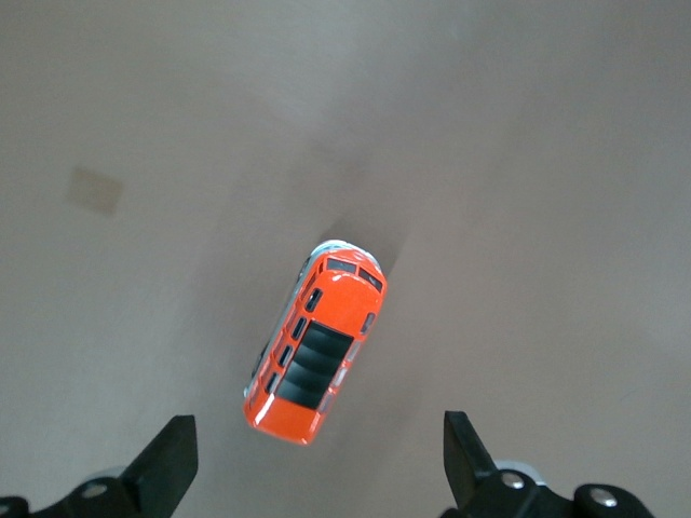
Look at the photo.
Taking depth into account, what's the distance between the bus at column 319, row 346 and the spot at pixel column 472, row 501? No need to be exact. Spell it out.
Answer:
Fifteen centimetres
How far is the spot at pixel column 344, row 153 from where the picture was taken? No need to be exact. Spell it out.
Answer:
Twenty-seven centimetres
